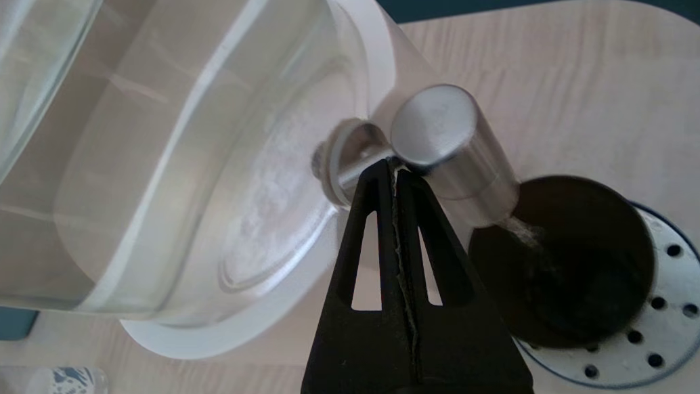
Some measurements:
**Question:** how much deeper in the frame is the spot at pixel [587, 359] than the spot at pixel [187, 269]
Answer in millimeters.
**Answer:** 102

**Question:** depth from camera for the steel dispenser tap at [450, 149]
Answer in millimeters.
**Answer:** 105

**Question:** Is the distance from the camera to the spot at pixel [462, 212] greater than the distance to the spot at pixel [284, 325]? Reply YES or NO.
**Answer:** NO

**Question:** Seen from the camera, which is farther off, the spot at pixel [130, 141] or the spot at pixel [577, 60]?
**Answer:** spot at pixel [577, 60]

**Question:** Tell me the distance from the viewpoint to the spot at pixel [617, 385]. Answer in millimeters.
**Answer:** 256

